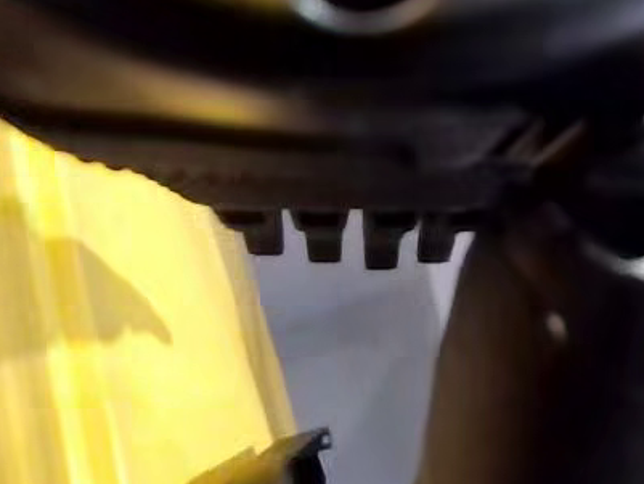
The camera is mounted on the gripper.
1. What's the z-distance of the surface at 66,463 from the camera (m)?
about 0.128 m
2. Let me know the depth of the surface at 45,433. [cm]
about 13.1 cm
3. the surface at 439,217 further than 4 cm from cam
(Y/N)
Y
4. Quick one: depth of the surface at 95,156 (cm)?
about 6.6 cm
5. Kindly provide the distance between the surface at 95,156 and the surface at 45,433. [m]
about 0.101 m
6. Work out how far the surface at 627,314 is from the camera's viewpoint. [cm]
about 4.4 cm
